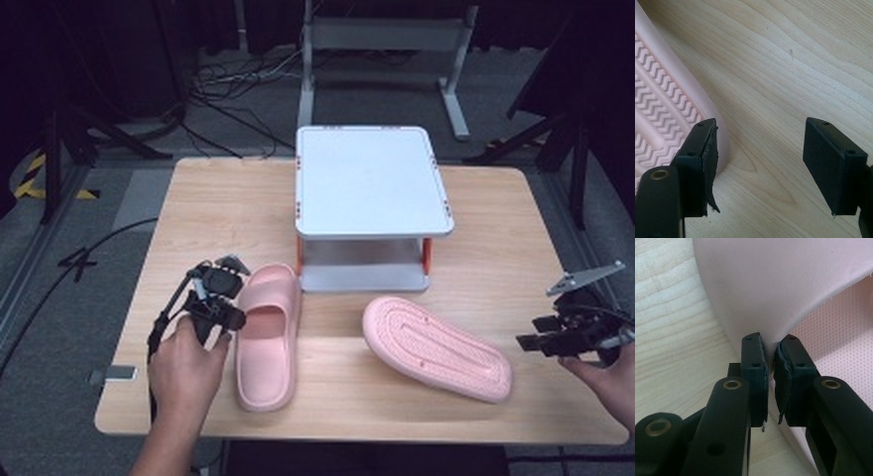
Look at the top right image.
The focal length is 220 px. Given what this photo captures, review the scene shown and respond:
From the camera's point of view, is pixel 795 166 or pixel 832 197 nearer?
pixel 832 197

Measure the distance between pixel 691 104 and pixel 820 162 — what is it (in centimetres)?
8.9

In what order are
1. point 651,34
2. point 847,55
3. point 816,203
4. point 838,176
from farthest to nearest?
point 847,55 → point 816,203 → point 651,34 → point 838,176

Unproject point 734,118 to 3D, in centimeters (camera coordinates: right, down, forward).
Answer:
(-1.7, 0.0, 18.7)

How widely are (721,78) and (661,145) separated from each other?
3.14 inches

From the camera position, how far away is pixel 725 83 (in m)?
0.192

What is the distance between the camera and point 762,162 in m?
0.182

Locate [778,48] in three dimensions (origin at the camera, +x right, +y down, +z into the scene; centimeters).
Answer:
(2.2, -6.5, 19.8)

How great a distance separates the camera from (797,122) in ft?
0.615

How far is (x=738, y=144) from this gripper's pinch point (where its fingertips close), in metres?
0.075

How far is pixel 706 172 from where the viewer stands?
0.076m

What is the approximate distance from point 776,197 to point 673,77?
122mm

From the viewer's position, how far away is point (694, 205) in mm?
74

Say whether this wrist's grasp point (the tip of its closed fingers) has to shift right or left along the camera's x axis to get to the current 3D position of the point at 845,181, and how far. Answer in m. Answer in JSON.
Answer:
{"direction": "right", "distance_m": 0.028}

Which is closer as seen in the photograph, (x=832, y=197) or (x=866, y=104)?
(x=832, y=197)

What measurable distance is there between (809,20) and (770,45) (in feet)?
0.146

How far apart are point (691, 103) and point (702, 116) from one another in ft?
0.037

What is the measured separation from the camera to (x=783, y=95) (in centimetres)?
19.1

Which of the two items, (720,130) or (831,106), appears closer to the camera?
(720,130)

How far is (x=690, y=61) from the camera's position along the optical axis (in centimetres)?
19.6

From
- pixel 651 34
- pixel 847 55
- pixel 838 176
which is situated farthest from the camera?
pixel 847 55

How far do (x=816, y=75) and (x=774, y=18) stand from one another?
0.067 metres

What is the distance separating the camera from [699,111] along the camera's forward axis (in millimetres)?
141

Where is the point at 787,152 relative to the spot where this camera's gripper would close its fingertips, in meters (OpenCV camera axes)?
(0.025, 0.021, 0.070)

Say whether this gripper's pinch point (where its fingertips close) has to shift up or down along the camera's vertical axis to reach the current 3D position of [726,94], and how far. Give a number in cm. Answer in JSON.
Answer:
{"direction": "up", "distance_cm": 2.8}

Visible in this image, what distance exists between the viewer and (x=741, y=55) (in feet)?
0.646

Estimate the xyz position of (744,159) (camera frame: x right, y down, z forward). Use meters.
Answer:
(-0.008, 0.034, 0.182)
